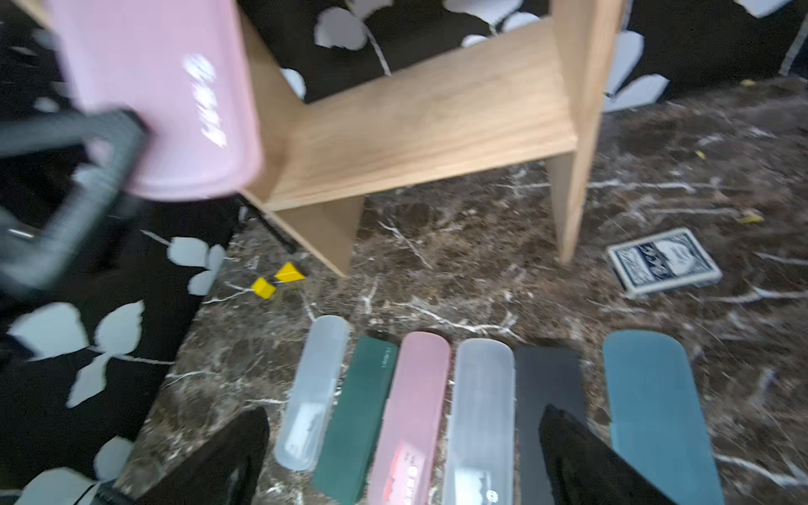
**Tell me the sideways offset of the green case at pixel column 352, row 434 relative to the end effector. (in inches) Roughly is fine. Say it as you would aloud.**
three inches to the left

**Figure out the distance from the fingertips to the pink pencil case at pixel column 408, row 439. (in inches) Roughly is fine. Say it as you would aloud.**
thirteen inches

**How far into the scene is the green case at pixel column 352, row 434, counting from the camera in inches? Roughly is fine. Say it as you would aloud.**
sixteen inches

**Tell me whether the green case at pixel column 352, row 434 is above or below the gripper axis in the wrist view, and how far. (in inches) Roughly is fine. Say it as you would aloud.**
twelve inches down

